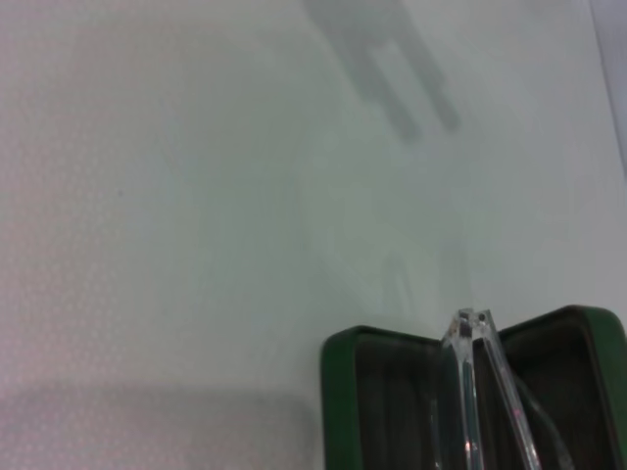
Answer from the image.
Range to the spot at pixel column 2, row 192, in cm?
roughly 17.2 centimetres
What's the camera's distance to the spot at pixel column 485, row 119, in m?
roughly 0.393 metres
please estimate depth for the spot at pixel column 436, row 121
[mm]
roughly 350 millimetres
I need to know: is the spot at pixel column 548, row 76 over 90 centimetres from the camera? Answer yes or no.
no
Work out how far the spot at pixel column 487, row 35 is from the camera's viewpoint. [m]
roughly 0.438 metres
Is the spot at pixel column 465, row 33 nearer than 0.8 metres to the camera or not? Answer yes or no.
yes
